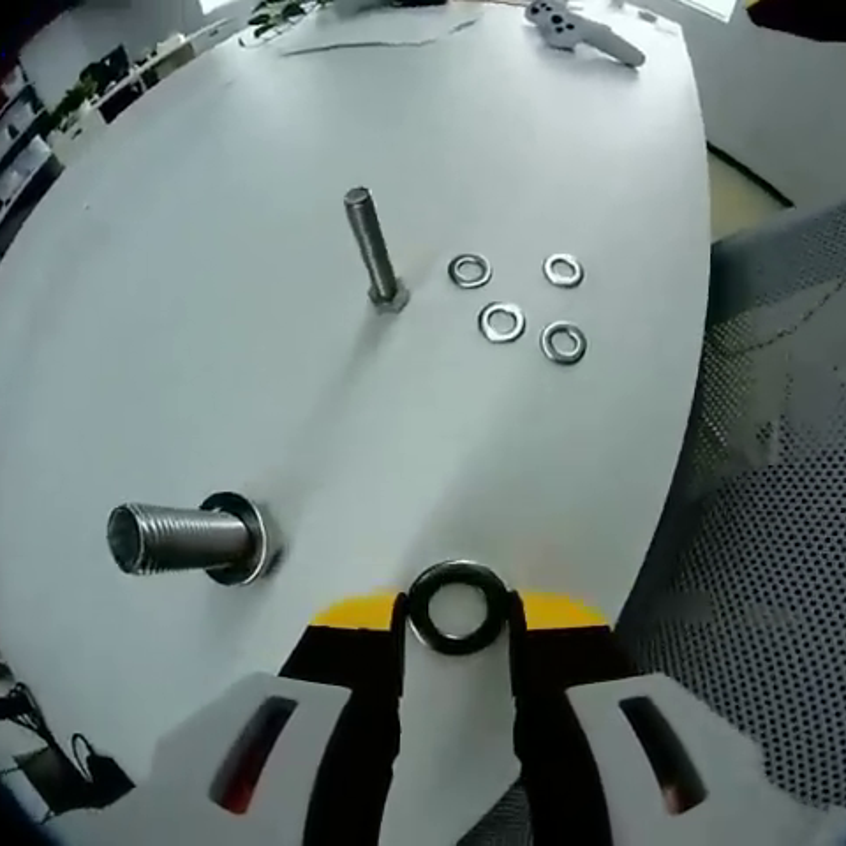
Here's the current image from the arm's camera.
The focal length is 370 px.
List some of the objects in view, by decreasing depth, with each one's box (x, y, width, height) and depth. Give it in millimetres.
metal bolt: [344, 187, 65, 125]; 140 mm
metal bolt: [108, 494, 172, 89]; 106 mm

